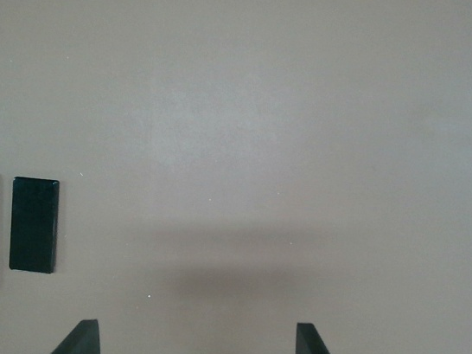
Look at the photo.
What's your best estimate of how long the phone at (34, 194) is, in mm? Answer: Approximately 156mm.
Does a 140mm opening suffice to grasp the phone at (34, 194) across its width? (Y/N) Answer: Y.
